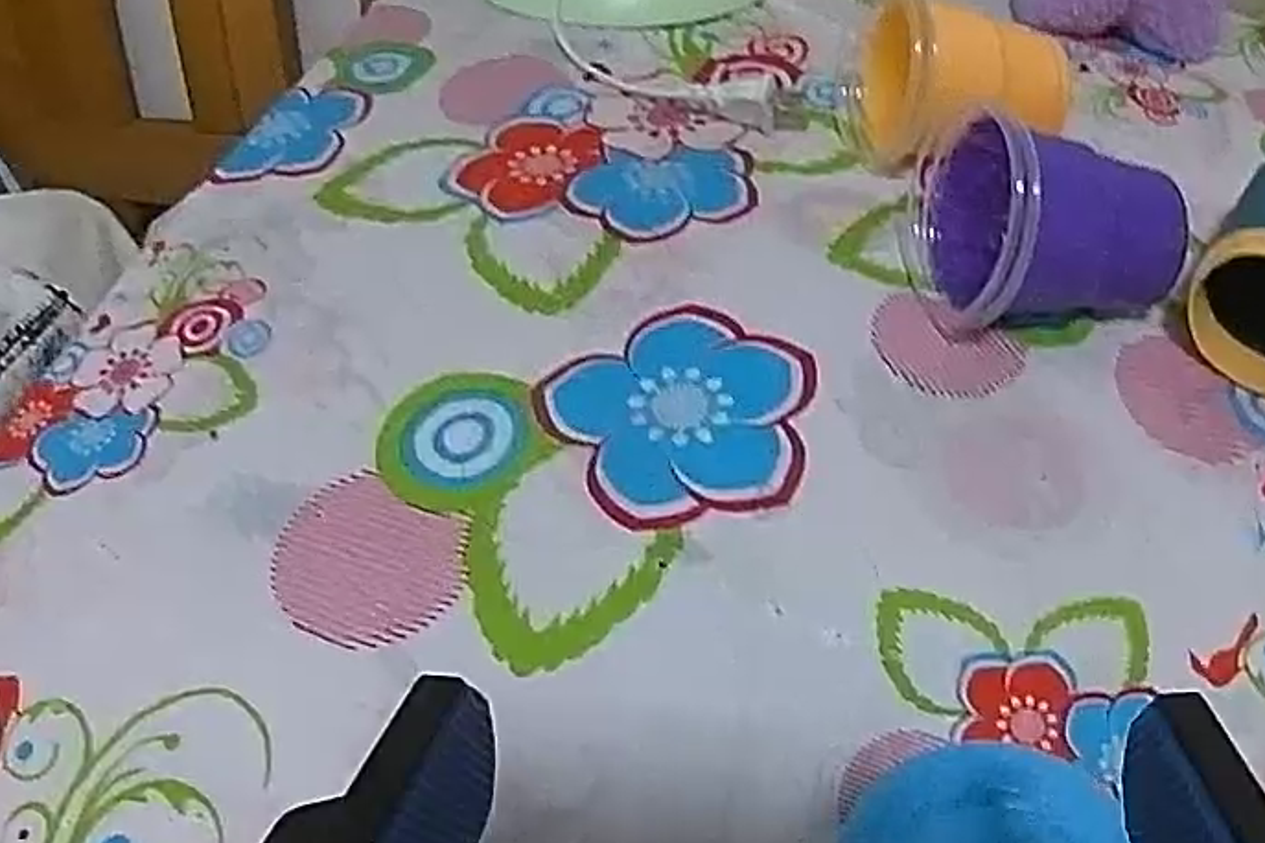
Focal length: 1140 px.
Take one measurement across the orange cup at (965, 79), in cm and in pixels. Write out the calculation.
Real span ≈ 9.3 cm
Edges: (857, 79), (1074, 79)
Span in pixels = 1074 - 857 = 217 px
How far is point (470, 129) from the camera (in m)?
0.456
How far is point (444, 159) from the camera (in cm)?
43.9
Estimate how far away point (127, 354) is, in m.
0.337
